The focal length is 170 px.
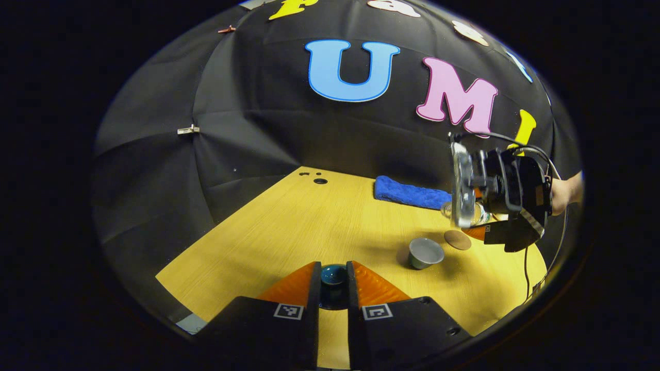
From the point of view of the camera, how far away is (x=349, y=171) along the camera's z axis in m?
0.74

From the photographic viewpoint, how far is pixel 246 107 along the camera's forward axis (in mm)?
578

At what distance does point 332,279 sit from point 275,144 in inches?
28.35

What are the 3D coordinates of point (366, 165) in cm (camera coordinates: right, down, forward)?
(13.8, -11.8, 69.9)

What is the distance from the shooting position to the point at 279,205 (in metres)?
0.47

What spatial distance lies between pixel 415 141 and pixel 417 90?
0.23 meters

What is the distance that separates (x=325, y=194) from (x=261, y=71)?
64.7 centimetres

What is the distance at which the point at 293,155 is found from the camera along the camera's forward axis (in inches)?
29.49

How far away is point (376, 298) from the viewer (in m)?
0.08

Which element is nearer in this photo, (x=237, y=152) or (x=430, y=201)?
(x=430, y=201)

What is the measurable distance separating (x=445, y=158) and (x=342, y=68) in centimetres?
56.8

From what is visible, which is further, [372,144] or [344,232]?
[372,144]

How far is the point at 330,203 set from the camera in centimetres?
51.8

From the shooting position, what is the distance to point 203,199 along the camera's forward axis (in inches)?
23.09

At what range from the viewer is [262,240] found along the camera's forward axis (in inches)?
12.59

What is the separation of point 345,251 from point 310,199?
0.25 metres

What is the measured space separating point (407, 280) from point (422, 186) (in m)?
0.55

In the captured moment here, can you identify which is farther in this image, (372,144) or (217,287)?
(372,144)

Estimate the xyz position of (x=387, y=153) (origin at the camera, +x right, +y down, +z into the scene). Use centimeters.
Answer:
(21.5, -16.3, 63.7)

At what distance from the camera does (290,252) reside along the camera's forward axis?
0.997 feet

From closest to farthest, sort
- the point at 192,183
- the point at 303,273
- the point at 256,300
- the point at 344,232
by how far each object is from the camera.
the point at 256,300 → the point at 303,273 → the point at 344,232 → the point at 192,183

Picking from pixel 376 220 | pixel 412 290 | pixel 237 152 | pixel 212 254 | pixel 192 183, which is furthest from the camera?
pixel 237 152

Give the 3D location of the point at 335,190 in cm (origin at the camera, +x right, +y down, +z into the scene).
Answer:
(0.5, 0.6, 60.7)
